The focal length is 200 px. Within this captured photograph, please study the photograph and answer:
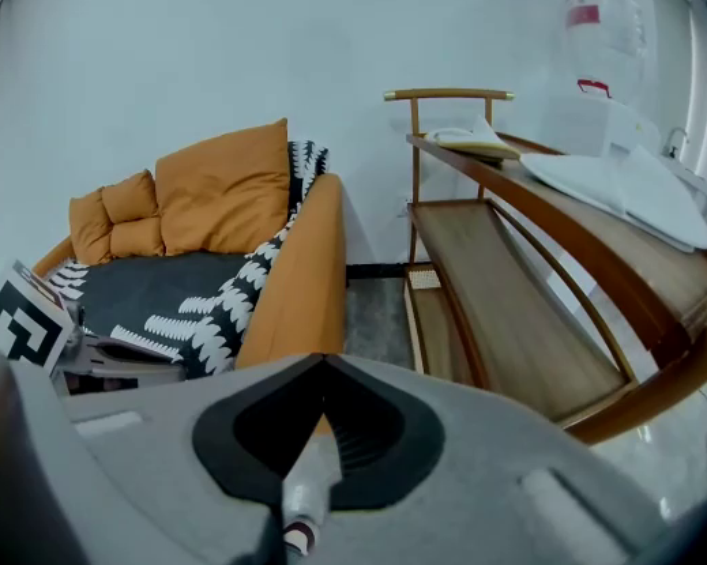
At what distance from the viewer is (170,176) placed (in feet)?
1.462

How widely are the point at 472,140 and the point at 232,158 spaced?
21.78 inches

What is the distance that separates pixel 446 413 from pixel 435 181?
0.774 metres

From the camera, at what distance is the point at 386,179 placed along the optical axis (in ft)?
2.175

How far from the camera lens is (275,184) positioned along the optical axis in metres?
0.479

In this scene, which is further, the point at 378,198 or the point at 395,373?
the point at 378,198

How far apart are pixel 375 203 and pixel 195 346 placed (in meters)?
0.693

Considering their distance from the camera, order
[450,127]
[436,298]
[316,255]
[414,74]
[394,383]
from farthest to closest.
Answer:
[436,298]
[450,127]
[414,74]
[316,255]
[394,383]

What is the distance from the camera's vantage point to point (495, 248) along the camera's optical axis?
18.24 inches

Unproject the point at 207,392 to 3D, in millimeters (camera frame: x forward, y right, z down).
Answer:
(61, -51, 42)

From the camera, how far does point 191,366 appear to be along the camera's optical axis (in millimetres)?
191

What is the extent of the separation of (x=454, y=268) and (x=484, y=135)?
0.257m

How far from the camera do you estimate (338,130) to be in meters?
0.545

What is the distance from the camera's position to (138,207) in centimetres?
49.6

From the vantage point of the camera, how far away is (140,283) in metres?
0.459

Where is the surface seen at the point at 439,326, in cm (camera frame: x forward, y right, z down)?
(72.5, 30.6, 15.9)

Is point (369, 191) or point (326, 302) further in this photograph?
point (369, 191)

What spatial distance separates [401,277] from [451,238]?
0.497 m

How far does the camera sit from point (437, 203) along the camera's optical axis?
2.040ft

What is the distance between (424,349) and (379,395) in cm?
62.3

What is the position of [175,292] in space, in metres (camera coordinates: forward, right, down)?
(0.441, -0.475, 0.040)

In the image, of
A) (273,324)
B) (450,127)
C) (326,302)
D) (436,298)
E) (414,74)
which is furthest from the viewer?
(436,298)
